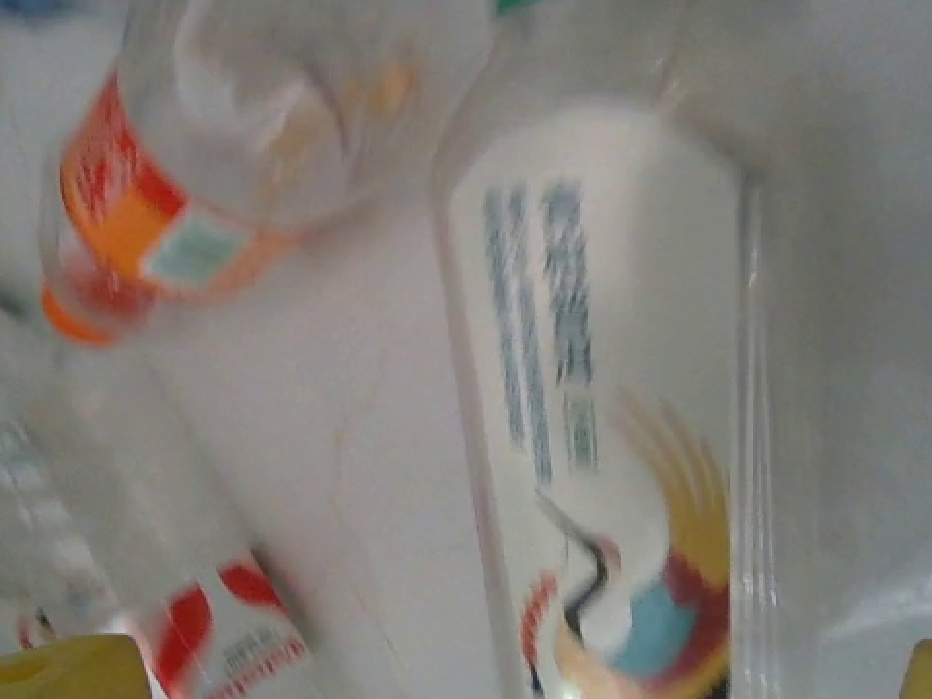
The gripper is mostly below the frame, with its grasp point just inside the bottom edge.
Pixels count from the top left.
Which horizontal and vertical shift centers the end effector on the crane-picture bottle seen at (615, 458)? Write numbers in words.
Right by fourteen millimetres / up by eleven millimetres.
How far is the crane-picture bottle seen at (615, 458) beyond where the jaws currently end, along the gripper axis? Write numbers in words.
Thirty-three millimetres.
